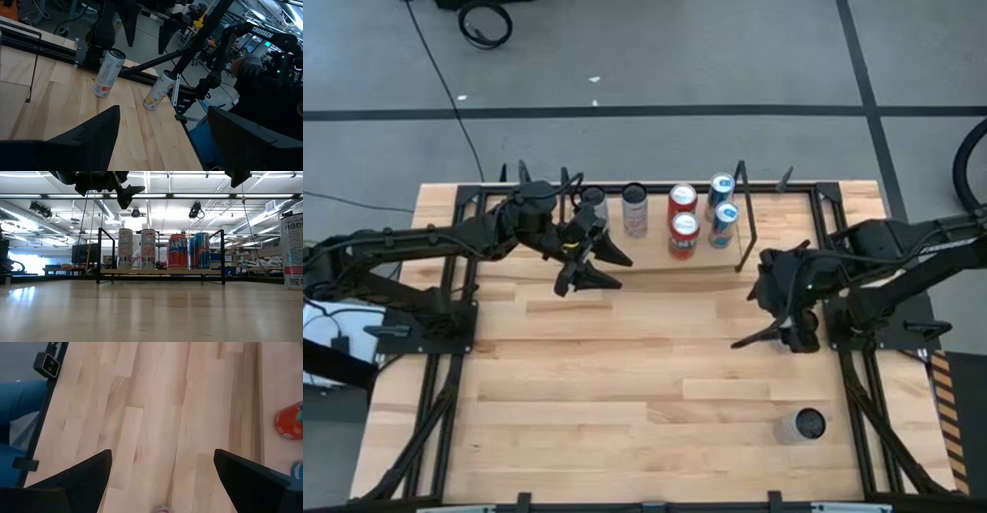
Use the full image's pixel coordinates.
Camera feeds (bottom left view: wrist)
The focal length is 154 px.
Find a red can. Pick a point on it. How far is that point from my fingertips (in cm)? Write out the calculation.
Where the fingertips would meet: at (166, 454), depth: about 10.9 cm
Red can: at (289, 420), depth: about 26.1 cm
Ahead = object depth - fingertip depth = 26.1 - 10.9 = 15.2 cm
Right of the fingertips: about 22.8 cm
Down from the fingertips: about -3.3 cm
Straight-line distance = sqrt(ahead^2 + right^2 + down^2) = sqrt(15.2^2 + 22.8^2 + (-3.3)^2) = 27.6 cm
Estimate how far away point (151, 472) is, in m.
0.340
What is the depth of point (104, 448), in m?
0.358
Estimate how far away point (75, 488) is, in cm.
6.4
